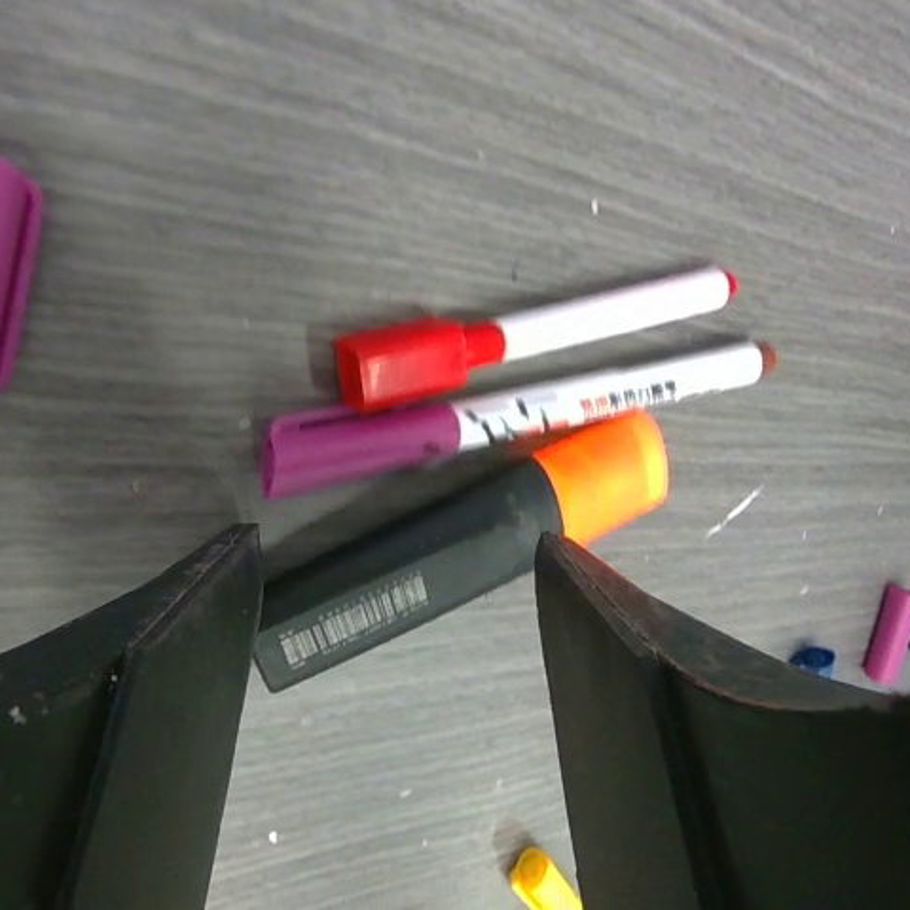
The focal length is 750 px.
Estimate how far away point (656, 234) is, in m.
0.17
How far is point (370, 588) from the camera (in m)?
0.15
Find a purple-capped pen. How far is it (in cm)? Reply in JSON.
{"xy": [510, 418], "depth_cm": 16.4}
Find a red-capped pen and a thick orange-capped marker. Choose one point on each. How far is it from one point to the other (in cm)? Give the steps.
Red-capped pen: pixel (527, 336), depth ≈ 15.6 cm
Thick orange-capped marker: pixel (454, 560), depth ≈ 15.6 cm
Offset across the image ≈ 4.9 cm
Depth offset = 15.6 − 15.6 = 0.0 cm
Distance = √(offset across the image² + depth offset²) = √(4.9² + 0.0²) = 4.9 cm
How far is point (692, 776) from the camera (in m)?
0.07
